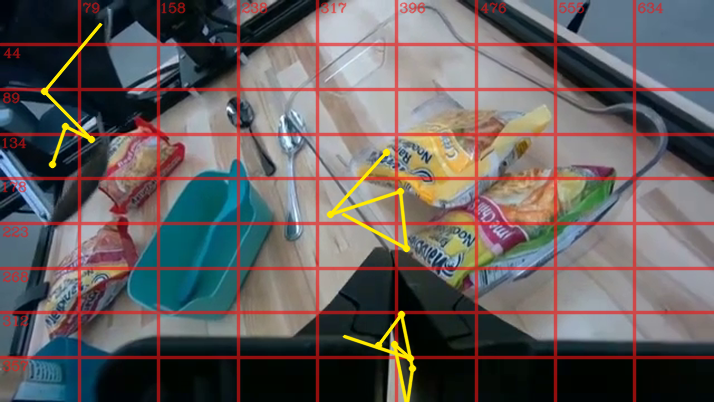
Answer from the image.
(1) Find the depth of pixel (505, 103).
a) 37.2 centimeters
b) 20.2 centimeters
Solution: a)
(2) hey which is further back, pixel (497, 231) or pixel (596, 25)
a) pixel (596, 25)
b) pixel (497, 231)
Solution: a)
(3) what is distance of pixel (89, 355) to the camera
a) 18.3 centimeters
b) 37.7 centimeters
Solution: b)
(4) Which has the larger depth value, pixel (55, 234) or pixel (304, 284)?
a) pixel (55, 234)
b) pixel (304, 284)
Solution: a)
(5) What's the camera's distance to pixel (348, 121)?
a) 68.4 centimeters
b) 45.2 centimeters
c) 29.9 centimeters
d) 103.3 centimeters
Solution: b)
